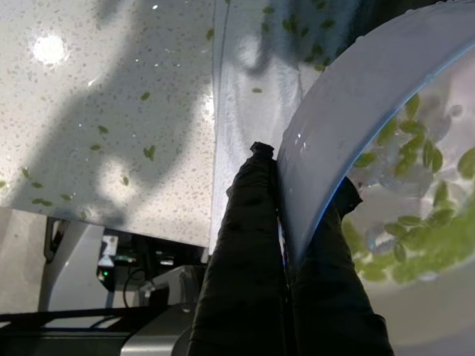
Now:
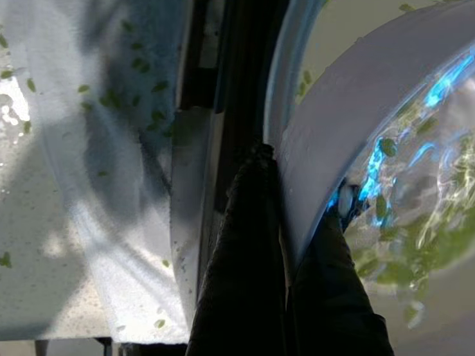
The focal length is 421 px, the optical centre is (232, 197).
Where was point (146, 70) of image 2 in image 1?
[316, 8]
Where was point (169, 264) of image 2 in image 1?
hidden
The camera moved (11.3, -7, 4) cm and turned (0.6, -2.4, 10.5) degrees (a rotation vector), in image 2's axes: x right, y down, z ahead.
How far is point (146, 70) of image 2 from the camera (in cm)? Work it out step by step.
Same point in image 1: (316, 8)
Lens distortion: small
Without the rotation = (316, 8) rotated by (-0.6, 2.4, -10.5) degrees = (298, -2)
Shift in x = 298 − 146 = 152 px
Pixels from centre = 298 − 232 = 66 px
Depth = (focal length × move right − pixels from centre × move ahead) / shift = (421 × 11.3 − 66 × 4) / 152 = (4757.3 − 264) / 152 = 4493.3 / 152 = 29.6 cm
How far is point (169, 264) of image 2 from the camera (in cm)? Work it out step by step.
Same point in image 1: hidden, so can't triangulate
Depth ≈ 36.3 cm
